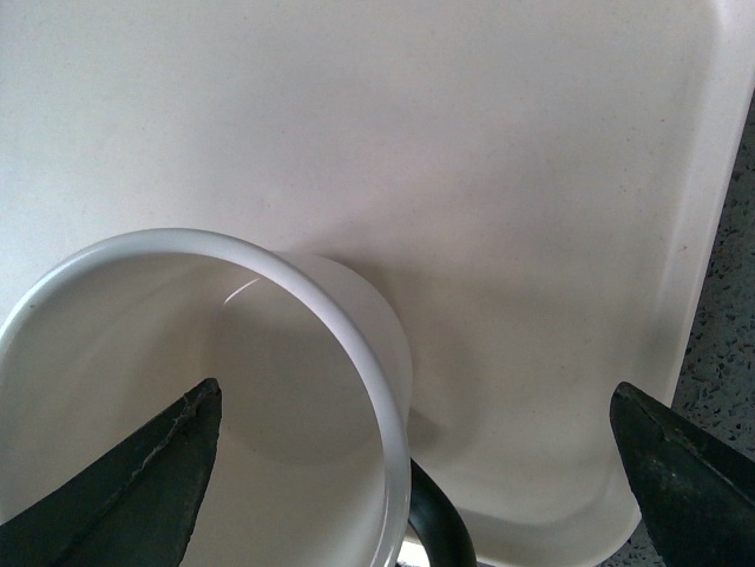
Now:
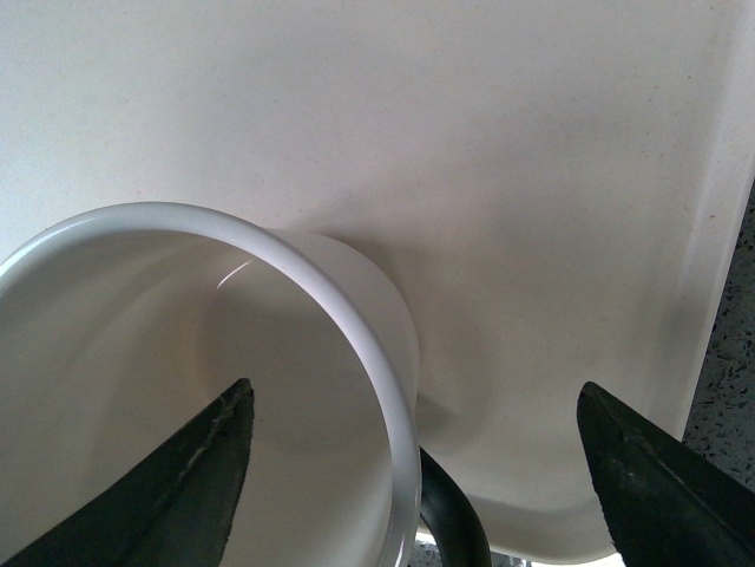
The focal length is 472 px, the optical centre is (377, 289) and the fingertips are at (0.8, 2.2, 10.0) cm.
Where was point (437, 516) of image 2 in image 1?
[426, 526]
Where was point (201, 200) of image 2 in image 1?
[210, 222]
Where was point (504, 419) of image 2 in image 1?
[492, 435]
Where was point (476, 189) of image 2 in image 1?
[467, 217]
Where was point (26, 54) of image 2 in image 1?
[51, 82]
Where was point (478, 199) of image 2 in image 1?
[469, 226]
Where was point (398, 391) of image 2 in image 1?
[390, 400]
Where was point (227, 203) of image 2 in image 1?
[234, 226]
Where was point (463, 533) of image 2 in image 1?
[449, 538]
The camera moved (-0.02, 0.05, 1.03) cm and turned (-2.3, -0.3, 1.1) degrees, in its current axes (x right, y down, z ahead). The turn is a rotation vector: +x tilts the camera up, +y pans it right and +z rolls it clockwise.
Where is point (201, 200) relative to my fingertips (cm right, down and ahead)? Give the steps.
Match in image 1: (210, 222)
Lens distortion: small
With the camera's turn undone = (210, 222) rotated by (2.3, 0.3, -1.1) degrees = (210, 206)
Parallax in x = 210 − 201 = 9 px, too small to triangulate
Estimated depth ≈ 16.5 cm
Right of the camera = (x − centre x) × depth / focal length = (201 − 377) × 16.5 / 472 = -6.2 cm
Down from the camera = (y − centre y) × depth / focal length = (200 − 289) × 16.5 / 472 = -3.1 cm
Offset = (right, down, depth) − fingertips = (-6.2, -3.1, 16.5) − (0.8, 2.2, 10.0) = (-7.0, -5.3, 6.5) cm
Between the fingers? no
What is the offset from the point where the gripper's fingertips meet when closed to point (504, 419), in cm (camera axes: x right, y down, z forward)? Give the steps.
Match in image 1: (492, 435)
Lens distortion: small
With the camera's turn undone = (492, 435) rotated by (2.3, 0.3, -1.1) degrees = (496, 412)
Parallax in x = 496 − 504 = -8 px, too small to triangulate
Estimated depth ≈ 15.8 cm
Right of the camera = (x − centre x) × depth / focal length = (504 − 377) × 15.8 / 472 = 4.3 cm
Down from the camera = (y − centre y) × depth / focal length = (419 − 289) × 15.8 / 472 = 4.4 cm
Offset = (right, down, depth) − fingertips = (4.3, 4.4, 15.8) − (0.8, 2.2, 10.0) = (3.5, 2.2, 5.8) cm
Between the fingers? no
